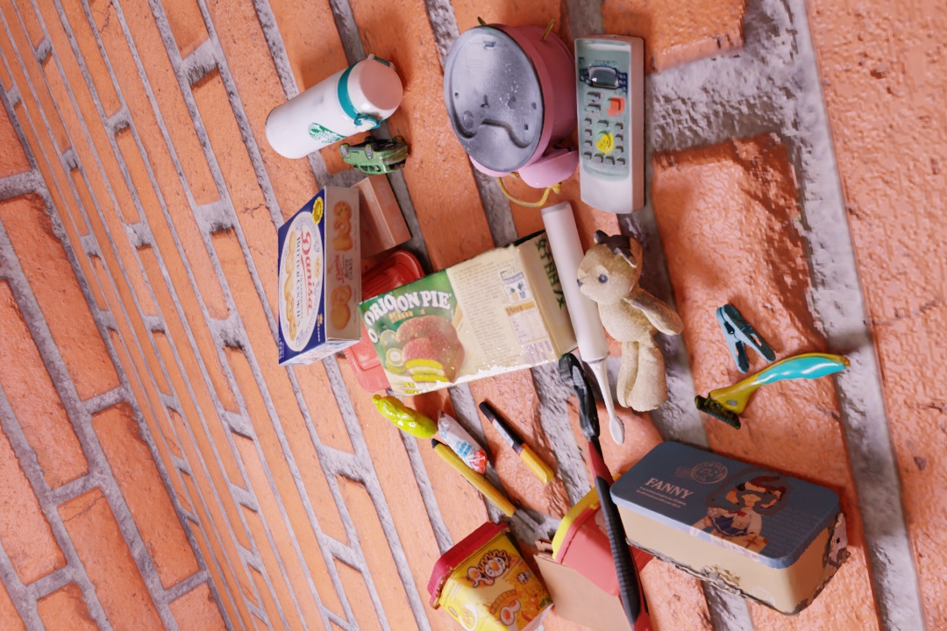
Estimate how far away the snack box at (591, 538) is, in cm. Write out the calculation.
Edges: (575, 504), (640, 570)
True span parallel to the image plane ≈ 8.8 cm
Apparent span = √((640 - 575)² + (570 - 504)²) = 93 px
Focal length ≈ 800 px
Depth = focal length · true span / apparent span = 800 · 8.8 / 93 = 75.7 cm
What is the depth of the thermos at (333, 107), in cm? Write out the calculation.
Edges: (269, 144), (399, 77)
True span parallel to the image plane ≈ 16.1 cm
Apparent span = √((399 - 269)² + (144 - 77)²) = 146 px
Depth = focal length · true span / apparent span = 800 · 16.1 / 146 = 88.2 cm
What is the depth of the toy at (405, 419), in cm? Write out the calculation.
Edges: (372, 398), (435, 435)
True span parallel to the image plane ≈ 9.3 cm
Apparent span = √((435 - 372)² + (435 - 398)²) = 73 px
Depth = focal length · true span / apparent span = 800 · 9.3 / 73 = 101.9 cm
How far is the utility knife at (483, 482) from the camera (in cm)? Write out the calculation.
Edges: (431, 440), (535, 532)
True span parallel to the image plane ≈ 17.0 cm
Apparent span = √((535 - 431)² + (532 - 440)²) = 139 px
Depth = focal length · true span / apparent span = 800 · 17.0 / 139 = 97.8 cm
